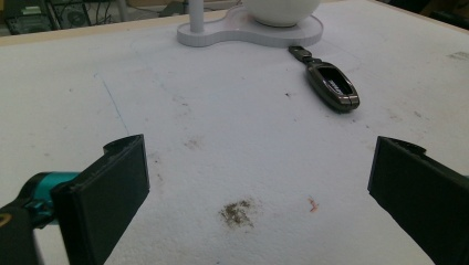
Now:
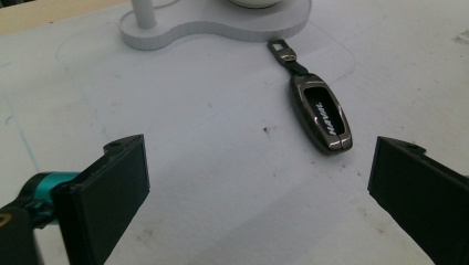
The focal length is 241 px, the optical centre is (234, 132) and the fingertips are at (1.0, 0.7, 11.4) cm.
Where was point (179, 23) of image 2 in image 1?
[221, 30]
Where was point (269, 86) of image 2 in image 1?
[289, 71]
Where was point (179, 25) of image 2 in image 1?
[221, 32]
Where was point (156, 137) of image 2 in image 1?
[201, 92]
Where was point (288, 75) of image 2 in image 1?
[305, 66]
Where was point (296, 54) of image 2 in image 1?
[312, 54]
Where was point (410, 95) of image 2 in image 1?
[411, 85]
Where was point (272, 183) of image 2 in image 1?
[293, 125]
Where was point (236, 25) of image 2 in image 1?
[264, 34]
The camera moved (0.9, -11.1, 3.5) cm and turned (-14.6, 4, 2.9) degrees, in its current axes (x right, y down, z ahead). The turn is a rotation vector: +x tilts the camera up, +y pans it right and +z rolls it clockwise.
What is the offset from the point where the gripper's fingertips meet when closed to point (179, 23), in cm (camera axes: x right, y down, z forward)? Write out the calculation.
Same point in image 1: (221, 30)
Lens distortion: small
Corrected for the turn = (221, 30) rotated by (14.6, -4, -2.9) degrees = (193, -53)
Parallax in y = -53 - 23 = -76 px
Pixels from centre = -53 - 132 = -185 px
Depth = (focal length * move down - pixels from centre * move ahead) / parallax = (241 * (-11.1) - (-185) * 3.5) / (-76) = (-2675.1 - (-647.5)) / (-76) = -2027.6 / (-76) = 26.7 cm
Right of the camera = (x - centre x) * depth / focal length = (179 - 234) * 26.7 / 241 = -6.1 cm
Down from the camera = (y - centre y) * depth / focal length = (23 - 132) * 26.7 / 241 = -12.1 cm
From the fingertips = (right, down, depth) - fingertips = (-6.1, -12.1, 26.7) - (1.0, 0.7, 11.4) = (-7.1, -12.8, 15.3) cm
Would the fingertips close on that exact spot? no
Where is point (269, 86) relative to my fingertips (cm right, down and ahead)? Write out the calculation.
Same point in image 1: (289, 71)
Lens distortion: small
Corrected for the turn = (289, 71) rotated by (14.6, -4, -2.9) degrees = (271, -2)
Parallax in y = -2 - 86 = -88 px
Pixels from centre = -2 - 132 = -134 px
Depth = (focal length * move down - pixels from centre * move ahead) / parallax = (241 * (-11.1) - (-134) * 3.5) / (-88) = (-2675.1 - (-469)) / (-88) = -2206.1 / (-88) = 25.1 cm
Right of the camera = (x - centre x) * depth / focal length = (269 - 234) * 25.1 / 241 = 3.6 cm
Down from the camera = (y - centre y) * depth / focal length = (86 - 132) * 25.1 / 241 = -4.8 cm
From the fingertips = (right, down, depth) - fingertips = (3.6, -4.8, 25.1) - (1.0, 0.7, 11.4) = (2.6, -5.5, 13.7) cm
Would the fingertips close on that exact spot? no
